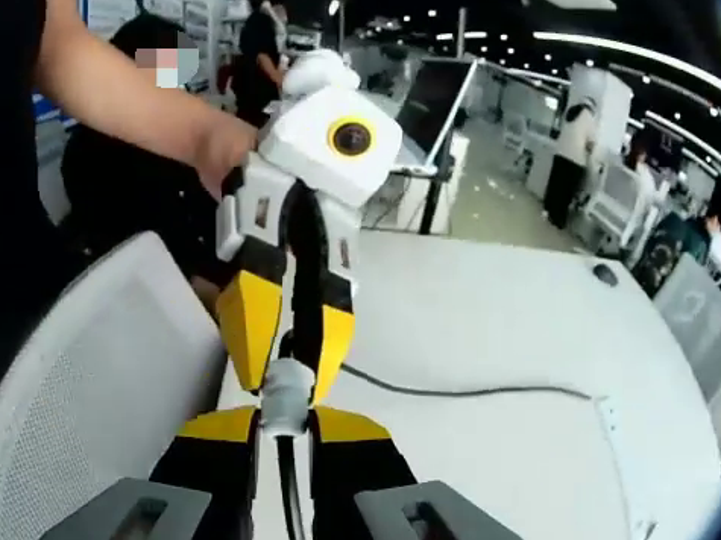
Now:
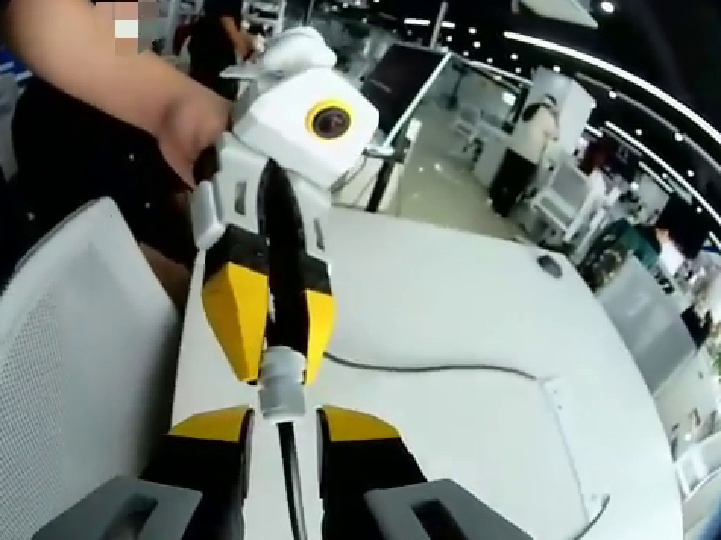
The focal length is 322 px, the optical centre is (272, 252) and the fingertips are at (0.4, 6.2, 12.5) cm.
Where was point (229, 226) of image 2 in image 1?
[248, 237]
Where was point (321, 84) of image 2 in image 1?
[338, 101]
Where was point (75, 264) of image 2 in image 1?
[119, 292]
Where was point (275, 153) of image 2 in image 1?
[301, 173]
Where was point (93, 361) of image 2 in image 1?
[134, 381]
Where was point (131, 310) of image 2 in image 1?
[176, 337]
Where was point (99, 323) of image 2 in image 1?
[143, 348]
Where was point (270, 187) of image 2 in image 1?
[297, 206]
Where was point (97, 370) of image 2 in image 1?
[139, 390]
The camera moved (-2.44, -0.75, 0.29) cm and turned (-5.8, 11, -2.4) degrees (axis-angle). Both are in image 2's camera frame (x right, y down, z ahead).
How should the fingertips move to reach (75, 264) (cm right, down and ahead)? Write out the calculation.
Same point in image 1: (119, 292)
Lens distortion: too large to triangulate
Estimated depth ≈ 26.3 cm
Right of the camera ≈ -18.6 cm
Down from the camera ≈ 1.2 cm
From the fingertips = (right, down, depth) − fingertips = (-18.6, 1.2, 26.3) − (0.4, 6.2, 12.5) = (-19.0, -5.0, 13.8) cm
Between the fingers? no
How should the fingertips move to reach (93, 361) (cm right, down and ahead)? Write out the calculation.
Same point in image 1: (134, 381)
Lens distortion: too large to triangulate
Estimated depth ≈ 26.5 cm
Right of the camera ≈ -17.4 cm
Down from the camera ≈ 10.7 cm
From the fingertips = (right, down, depth) − fingertips = (-17.4, 10.7, 26.5) − (0.4, 6.2, 12.5) = (-17.8, 4.5, 14.0) cm
Between the fingers? no
